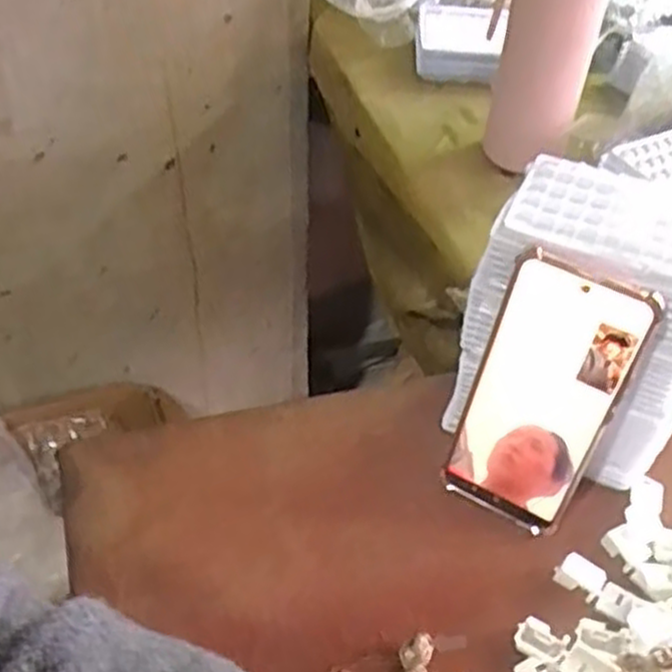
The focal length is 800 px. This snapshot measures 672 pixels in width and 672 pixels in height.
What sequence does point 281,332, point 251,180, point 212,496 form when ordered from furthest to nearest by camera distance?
1. point 281,332
2. point 251,180
3. point 212,496

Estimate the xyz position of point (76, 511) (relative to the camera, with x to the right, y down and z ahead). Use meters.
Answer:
(-0.160, 0.108, 0.476)

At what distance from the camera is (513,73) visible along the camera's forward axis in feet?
2.25

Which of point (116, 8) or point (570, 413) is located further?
point (116, 8)

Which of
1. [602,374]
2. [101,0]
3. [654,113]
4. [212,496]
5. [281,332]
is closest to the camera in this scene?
[602,374]

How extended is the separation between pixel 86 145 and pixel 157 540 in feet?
1.93

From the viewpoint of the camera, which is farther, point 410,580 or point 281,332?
point 281,332

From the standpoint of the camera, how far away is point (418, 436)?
0.54 metres

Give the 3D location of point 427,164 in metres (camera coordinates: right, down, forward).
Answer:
(0.080, -0.149, 0.737)

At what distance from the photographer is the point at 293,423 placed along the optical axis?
537 millimetres

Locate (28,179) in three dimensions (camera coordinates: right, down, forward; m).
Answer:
(-0.342, -0.170, 0.905)

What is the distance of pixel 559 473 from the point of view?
467 mm

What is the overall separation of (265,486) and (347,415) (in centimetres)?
8.8

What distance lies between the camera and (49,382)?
113.6 centimetres

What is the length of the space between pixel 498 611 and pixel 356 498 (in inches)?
4.46

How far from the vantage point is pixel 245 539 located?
18.35 inches

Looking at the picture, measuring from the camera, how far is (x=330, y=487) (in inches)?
19.85

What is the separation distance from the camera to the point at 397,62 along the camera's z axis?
0.89 metres

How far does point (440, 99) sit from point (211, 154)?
11.46 inches

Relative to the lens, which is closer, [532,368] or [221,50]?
[532,368]

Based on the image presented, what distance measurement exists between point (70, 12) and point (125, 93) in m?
0.11

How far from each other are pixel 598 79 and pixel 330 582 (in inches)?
24.40

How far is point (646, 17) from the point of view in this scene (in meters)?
0.89
